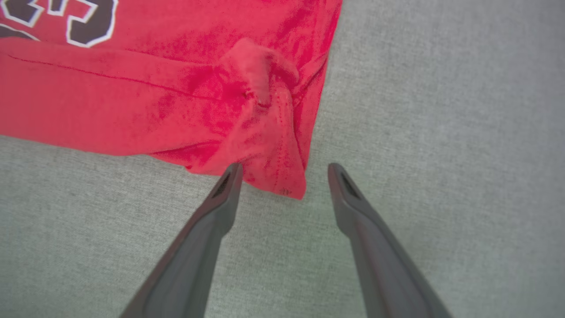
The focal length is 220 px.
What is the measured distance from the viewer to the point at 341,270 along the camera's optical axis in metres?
0.139

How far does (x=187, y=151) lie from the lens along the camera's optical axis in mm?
128

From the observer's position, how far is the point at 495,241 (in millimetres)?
145

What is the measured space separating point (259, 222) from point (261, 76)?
0.087 m

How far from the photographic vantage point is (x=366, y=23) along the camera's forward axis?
147mm

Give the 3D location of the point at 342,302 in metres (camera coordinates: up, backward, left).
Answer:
(-0.096, -0.140, -0.040)

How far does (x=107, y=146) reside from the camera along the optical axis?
0.125m

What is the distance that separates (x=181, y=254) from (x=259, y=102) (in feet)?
0.274

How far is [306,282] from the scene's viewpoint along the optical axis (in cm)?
13.8

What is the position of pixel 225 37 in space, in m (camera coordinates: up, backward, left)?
(0.073, -0.133, 0.034)

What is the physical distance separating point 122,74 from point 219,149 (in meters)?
0.072

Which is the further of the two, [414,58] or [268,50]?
[414,58]

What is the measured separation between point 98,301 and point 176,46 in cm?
17.4

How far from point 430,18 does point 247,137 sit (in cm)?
15.6

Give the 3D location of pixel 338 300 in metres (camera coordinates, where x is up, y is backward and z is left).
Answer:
(-0.094, -0.140, -0.038)

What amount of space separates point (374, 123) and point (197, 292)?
131mm

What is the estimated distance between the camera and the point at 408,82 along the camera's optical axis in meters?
0.145

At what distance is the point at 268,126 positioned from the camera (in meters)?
0.123

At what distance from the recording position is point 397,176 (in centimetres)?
14.1
